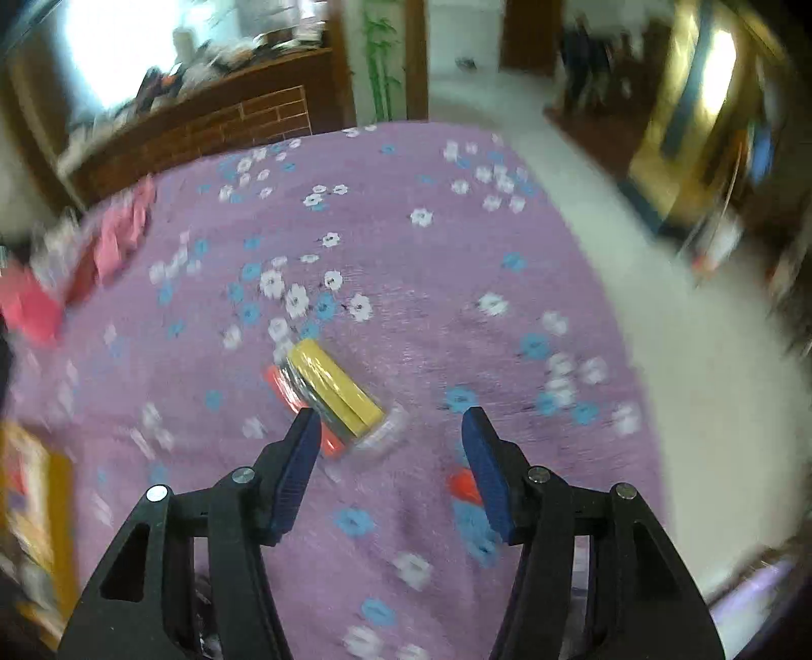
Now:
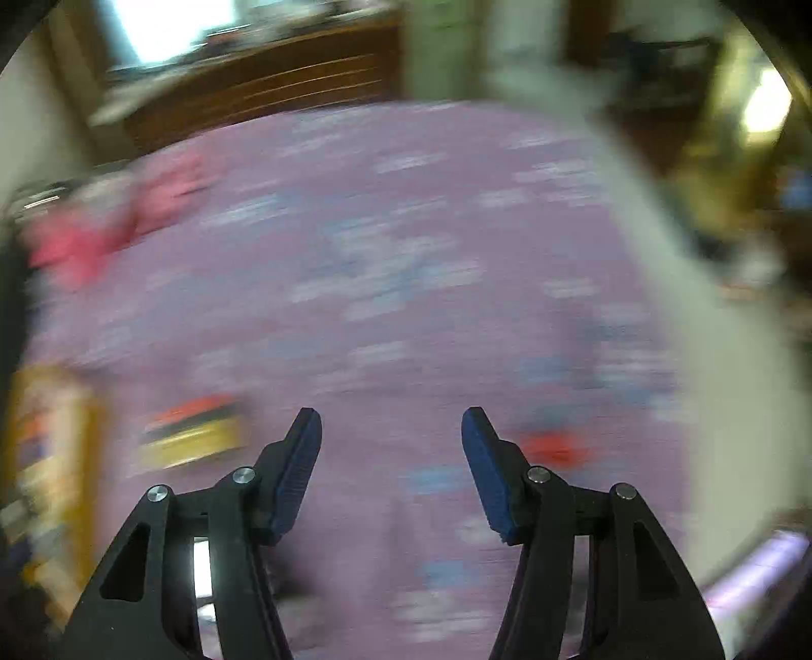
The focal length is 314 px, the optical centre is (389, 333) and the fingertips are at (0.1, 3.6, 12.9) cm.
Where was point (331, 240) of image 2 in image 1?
[262, 279]
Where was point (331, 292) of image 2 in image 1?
[263, 333]
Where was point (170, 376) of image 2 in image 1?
[127, 429]
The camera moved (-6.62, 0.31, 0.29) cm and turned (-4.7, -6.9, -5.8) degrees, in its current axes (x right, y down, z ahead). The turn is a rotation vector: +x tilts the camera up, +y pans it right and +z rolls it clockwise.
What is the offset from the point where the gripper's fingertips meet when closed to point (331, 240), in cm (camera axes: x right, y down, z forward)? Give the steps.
Same point in image 1: (262, 279)
Lens distortion: too large to triangulate
Depth ≈ 28.5 cm
Right of the camera ≈ -5.6 cm
Down from the camera ≈ -8.7 cm
Offset = (right, down, depth) − fingertips = (-5.6, -8.7, 28.5) − (0.1, 3.6, 12.9) = (-5.7, -12.3, 15.6) cm
Between the fingers? no
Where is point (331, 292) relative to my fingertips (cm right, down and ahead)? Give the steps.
Same point in image 1: (263, 333)
Lens distortion: too large to triangulate
Depth ≈ 26.1 cm
Right of the camera ≈ -5.0 cm
Down from the camera ≈ -3.5 cm
Offset = (right, down, depth) − fingertips = (-5.0, -3.5, 26.1) − (0.1, 3.6, 12.9) = (-5.1, -7.1, 13.2) cm
Between the fingers? no
